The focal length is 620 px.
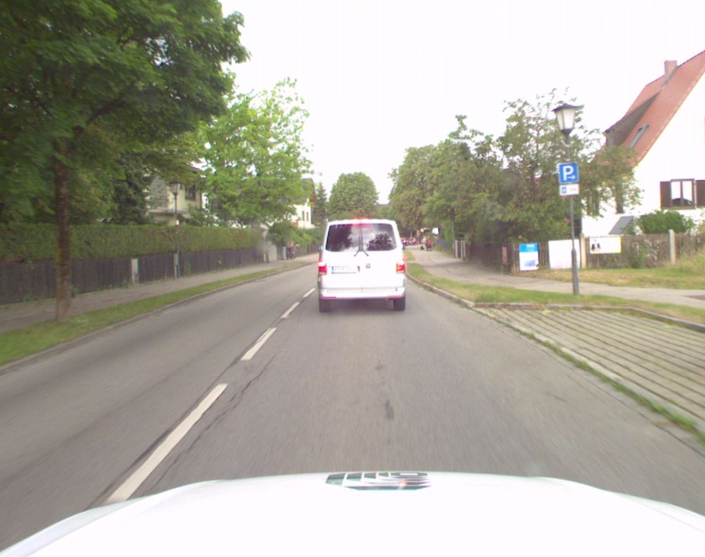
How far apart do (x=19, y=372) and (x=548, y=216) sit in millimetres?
15629

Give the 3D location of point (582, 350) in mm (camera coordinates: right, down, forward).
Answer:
(3031, 919, 8143)

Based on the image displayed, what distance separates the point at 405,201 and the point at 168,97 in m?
61.9

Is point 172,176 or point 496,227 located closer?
point 496,227

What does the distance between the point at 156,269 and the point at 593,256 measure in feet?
54.3

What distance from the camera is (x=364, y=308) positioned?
46.3ft

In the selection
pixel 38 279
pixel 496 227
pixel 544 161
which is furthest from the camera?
pixel 496 227

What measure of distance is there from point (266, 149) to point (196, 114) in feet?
99.6

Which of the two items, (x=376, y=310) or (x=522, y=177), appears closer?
(x=376, y=310)

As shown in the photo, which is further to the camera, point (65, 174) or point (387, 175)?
point (387, 175)

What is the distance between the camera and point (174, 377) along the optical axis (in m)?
7.52

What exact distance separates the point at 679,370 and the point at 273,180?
1317 inches

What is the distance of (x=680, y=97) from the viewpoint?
2650cm

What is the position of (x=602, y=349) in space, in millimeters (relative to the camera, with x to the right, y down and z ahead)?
(3264, 889, 8078)

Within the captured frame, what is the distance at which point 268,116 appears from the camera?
1636 inches

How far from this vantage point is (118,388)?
7168mm

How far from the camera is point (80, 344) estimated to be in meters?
10.9

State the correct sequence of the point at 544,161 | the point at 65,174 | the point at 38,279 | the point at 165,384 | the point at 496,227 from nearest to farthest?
the point at 165,384
the point at 65,174
the point at 38,279
the point at 544,161
the point at 496,227

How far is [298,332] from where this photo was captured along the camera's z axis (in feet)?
35.0

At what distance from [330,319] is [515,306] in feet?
12.7

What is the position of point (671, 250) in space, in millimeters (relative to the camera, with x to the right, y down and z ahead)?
(10629, -946, 20387)

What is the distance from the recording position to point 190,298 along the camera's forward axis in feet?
61.3

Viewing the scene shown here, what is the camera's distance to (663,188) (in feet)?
87.2
